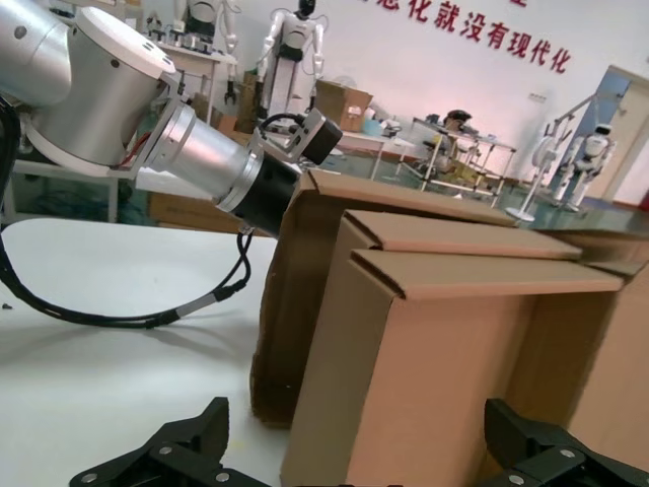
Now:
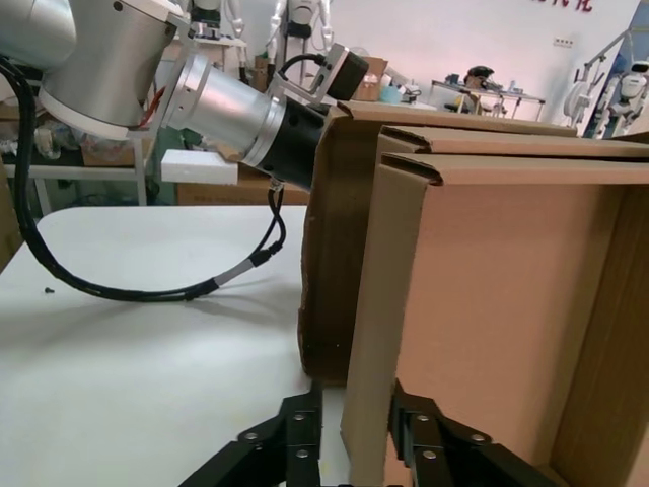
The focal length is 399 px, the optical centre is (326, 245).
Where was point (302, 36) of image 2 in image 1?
[294, 58]
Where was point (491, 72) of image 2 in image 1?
[469, 117]
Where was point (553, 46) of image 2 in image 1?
[527, 99]
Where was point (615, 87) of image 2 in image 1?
[579, 145]
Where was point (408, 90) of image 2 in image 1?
[389, 125]
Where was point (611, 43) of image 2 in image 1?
[580, 104]
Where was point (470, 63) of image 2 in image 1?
[450, 106]
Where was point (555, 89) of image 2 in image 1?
[526, 139]
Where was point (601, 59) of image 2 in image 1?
[570, 117]
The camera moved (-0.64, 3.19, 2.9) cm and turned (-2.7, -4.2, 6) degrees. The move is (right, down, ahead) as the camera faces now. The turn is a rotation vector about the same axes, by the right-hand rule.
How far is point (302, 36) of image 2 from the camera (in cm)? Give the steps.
Same point in image 1: (294, 58)
Lens distortion: small
Corrected for the turn = (294, 58) rotated by (2.7, 4.2, -6) degrees = (302, 39)
Shift in y = 39 - 36 = 3 px, too small to triangulate
Estimated depth ≈ 380.1 cm
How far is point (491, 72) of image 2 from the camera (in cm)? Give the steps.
Same point in image 1: (469, 117)
Lens distortion: small
Corrected for the turn = (469, 117) rotated by (2.7, 4.2, -6) degrees = (490, 75)
Shift in y = 75 - 72 = 3 px, too small to triangulate
Estimated depth ≈ 391.5 cm
